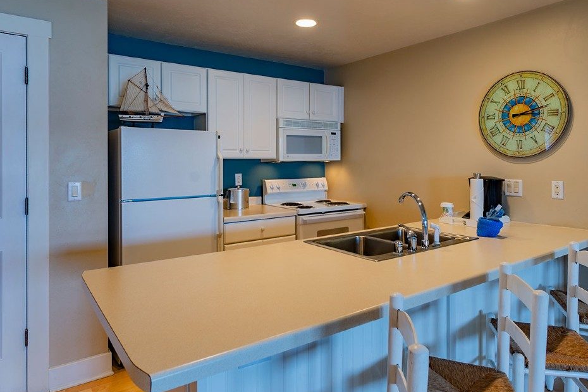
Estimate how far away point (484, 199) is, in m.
2.811
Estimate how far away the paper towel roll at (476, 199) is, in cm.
275.8
